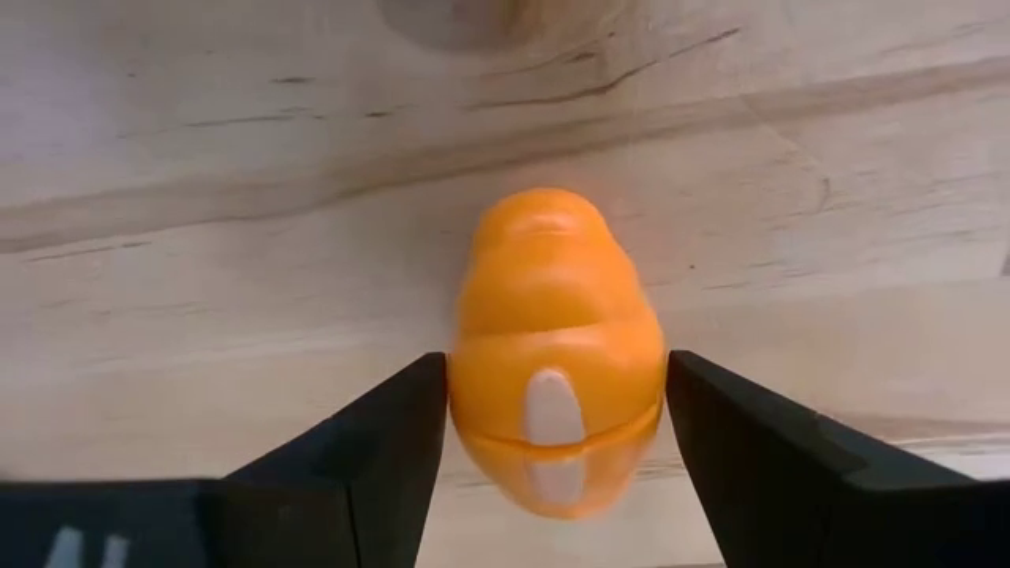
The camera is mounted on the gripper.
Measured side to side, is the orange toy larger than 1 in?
yes
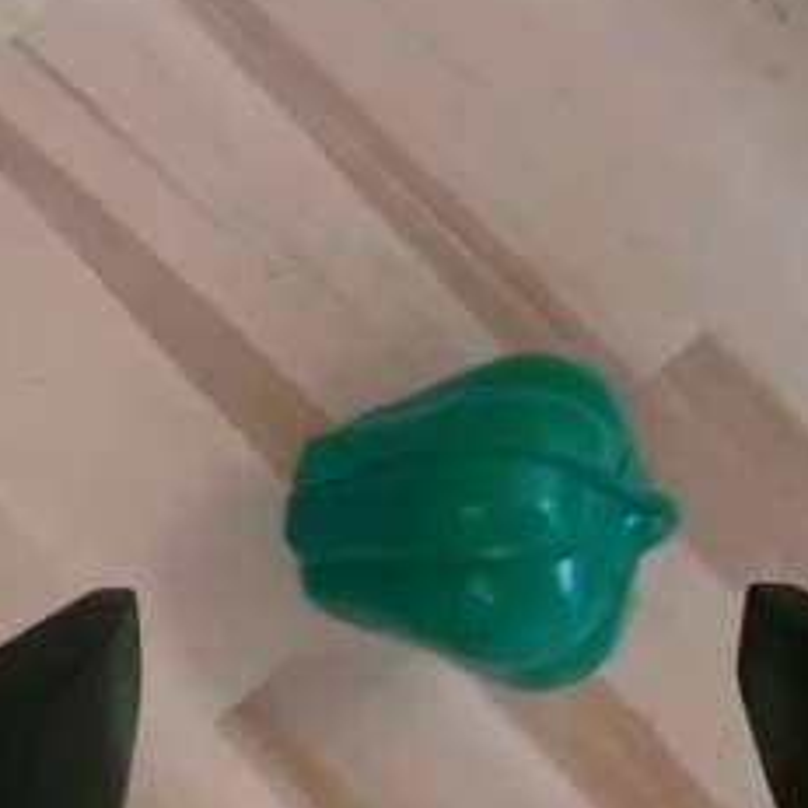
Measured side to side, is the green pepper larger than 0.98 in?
yes
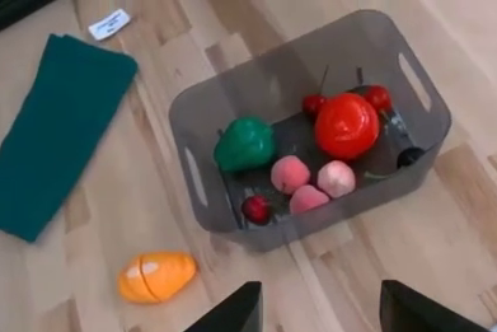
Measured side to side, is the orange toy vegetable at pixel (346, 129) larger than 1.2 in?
yes
